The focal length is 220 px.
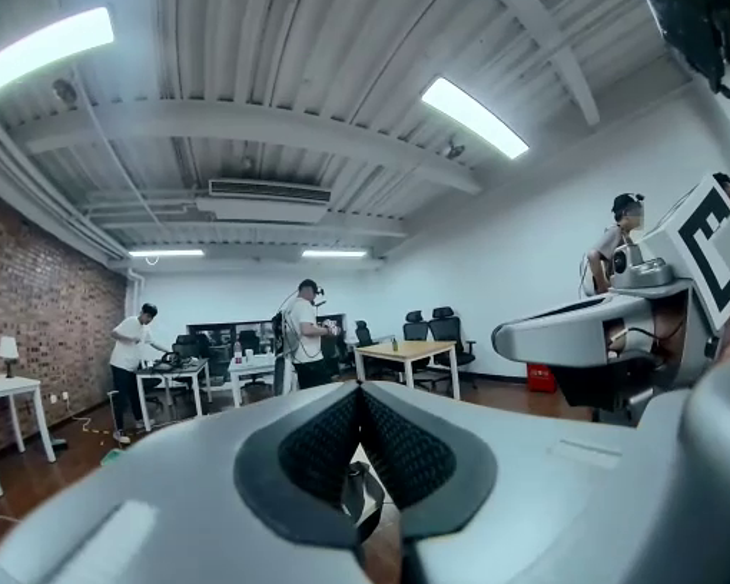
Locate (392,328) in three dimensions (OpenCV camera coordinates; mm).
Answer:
(640, 842, 4901)

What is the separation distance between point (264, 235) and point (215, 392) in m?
3.239

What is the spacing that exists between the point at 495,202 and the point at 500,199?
0.239ft

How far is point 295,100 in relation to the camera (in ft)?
4.468

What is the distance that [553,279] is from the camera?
205.8 cm

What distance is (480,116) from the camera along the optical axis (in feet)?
3.571

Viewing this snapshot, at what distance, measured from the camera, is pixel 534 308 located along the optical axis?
2293mm

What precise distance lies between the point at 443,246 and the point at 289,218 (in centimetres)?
249.1

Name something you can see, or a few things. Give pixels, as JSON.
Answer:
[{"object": "bag", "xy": [362, 485]}]

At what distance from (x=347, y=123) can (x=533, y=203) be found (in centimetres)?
233.4

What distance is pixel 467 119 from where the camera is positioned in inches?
44.21

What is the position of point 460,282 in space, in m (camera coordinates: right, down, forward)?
(1.517, -0.136, 3.272)

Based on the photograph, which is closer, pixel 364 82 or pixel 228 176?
pixel 364 82

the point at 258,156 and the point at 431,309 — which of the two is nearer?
the point at 258,156

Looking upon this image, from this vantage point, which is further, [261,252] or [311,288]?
[261,252]

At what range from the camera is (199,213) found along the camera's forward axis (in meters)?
2.383

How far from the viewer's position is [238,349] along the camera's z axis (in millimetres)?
2382

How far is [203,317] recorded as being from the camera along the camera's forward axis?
12.622 feet
